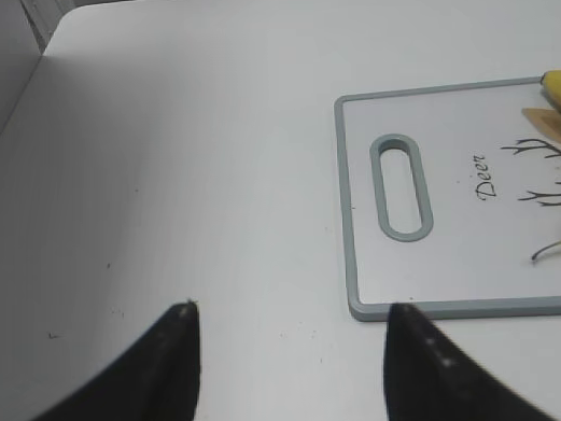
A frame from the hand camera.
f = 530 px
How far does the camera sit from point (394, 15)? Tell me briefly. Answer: Point (394, 15) is at a depth of 57.2 centimeters.
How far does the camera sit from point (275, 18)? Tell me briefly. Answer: Point (275, 18) is at a depth of 60.1 centimeters.
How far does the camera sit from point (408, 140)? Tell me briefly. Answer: Point (408, 140) is at a depth of 44.8 centimeters.
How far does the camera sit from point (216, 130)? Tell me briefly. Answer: Point (216, 130) is at a depth of 49.7 centimeters.
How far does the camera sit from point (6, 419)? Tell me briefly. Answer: Point (6, 419) is at a depth of 35.0 centimeters.
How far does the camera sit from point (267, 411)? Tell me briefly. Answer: Point (267, 411) is at a depth of 32.9 centimeters.
